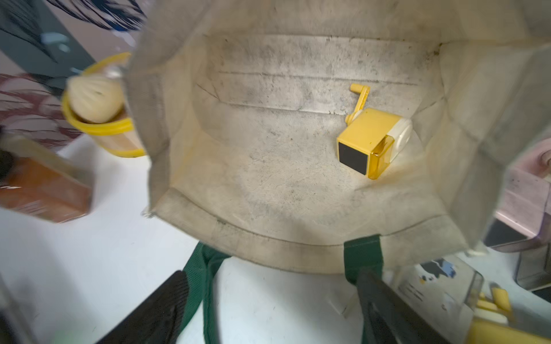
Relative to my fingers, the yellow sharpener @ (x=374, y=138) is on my right.
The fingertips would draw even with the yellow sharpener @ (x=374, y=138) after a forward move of 16.8 cm.
